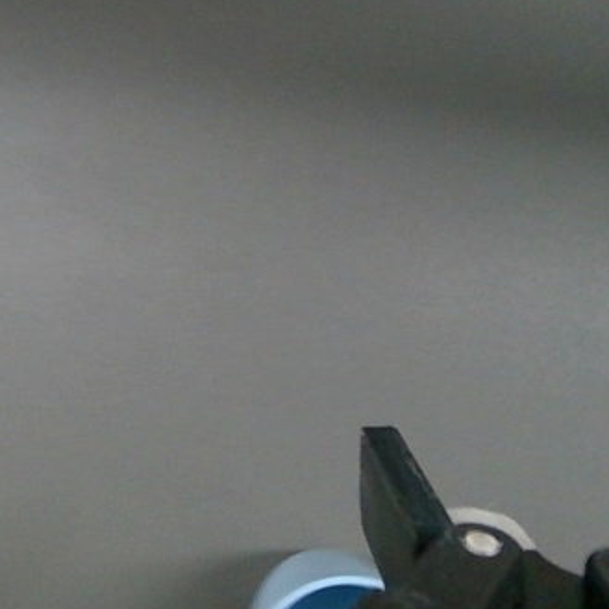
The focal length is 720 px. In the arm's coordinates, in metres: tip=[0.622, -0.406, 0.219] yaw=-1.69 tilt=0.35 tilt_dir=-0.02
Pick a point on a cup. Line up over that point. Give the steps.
Cup: at (313, 595)
Spot straight below the gripper: (197, 431)
Offset right in the image ≈ 0.051 m
Offset up in the image ≈ -0.065 m
Image right, in the arm's axes = (cos(yaw), sin(yaw)) = (cos(-1.69), sin(-1.69)) = (-0.119, -0.993)
Image up, in the arm's axes = (-sin(yaw), cos(yaw)) = (0.993, -0.119)
Move = offset right × image right + offset up × image up = 0.051 × (-0.119, -0.993) + (-0.065) × (0.993, -0.119) = (-0.071, -0.043) m
New position = tip + move = (0.622, -0.406) + (-0.071, -0.043) = (0.551, -0.449) m
Length of the move = √((-0.071)² + (-0.043)²) = 0.083 m
Lined up to begin with (within 0.02 m)? 0.083 ≥ 0.02, so no
